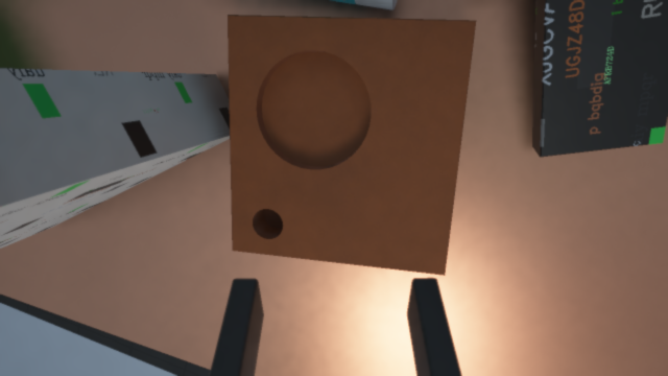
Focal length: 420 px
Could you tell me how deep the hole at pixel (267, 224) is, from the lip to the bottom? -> Around 15 millimeters
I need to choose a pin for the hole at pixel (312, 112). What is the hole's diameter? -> Around 50 millimeters
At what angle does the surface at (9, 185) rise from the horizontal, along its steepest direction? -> Around 90 degrees
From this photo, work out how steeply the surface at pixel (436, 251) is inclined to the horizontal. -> Around 0 degrees
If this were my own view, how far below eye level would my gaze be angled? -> Around 72 degrees
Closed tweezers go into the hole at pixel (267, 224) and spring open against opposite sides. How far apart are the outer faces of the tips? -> Around 15 millimeters
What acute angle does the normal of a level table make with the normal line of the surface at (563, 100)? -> Around 15 degrees
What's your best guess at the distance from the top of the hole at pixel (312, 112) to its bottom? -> Around 7 millimeters
